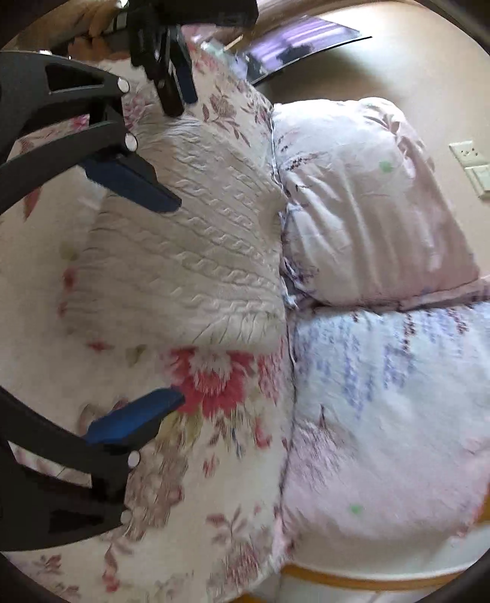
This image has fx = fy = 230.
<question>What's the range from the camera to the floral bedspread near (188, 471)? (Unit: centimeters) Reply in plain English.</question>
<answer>16.9 centimetres.</answer>
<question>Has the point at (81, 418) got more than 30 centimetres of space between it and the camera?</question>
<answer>No</answer>
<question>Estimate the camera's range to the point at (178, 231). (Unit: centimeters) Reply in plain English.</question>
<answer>It's 15.6 centimetres away.</answer>
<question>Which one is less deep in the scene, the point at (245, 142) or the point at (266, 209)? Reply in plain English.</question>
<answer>The point at (266, 209) is nearer the lens.</answer>
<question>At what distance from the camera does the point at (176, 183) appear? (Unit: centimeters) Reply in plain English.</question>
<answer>Its depth is about 15.5 centimetres.</answer>
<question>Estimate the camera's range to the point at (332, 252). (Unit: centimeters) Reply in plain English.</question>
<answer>Maybe 31.6 centimetres.</answer>
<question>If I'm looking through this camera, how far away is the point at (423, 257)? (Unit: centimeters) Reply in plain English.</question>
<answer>The camera is 26.7 centimetres from the point at (423, 257).</answer>
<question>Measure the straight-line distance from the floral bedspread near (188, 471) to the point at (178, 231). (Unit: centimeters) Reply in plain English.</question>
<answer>roughly 21.0 centimetres</answer>
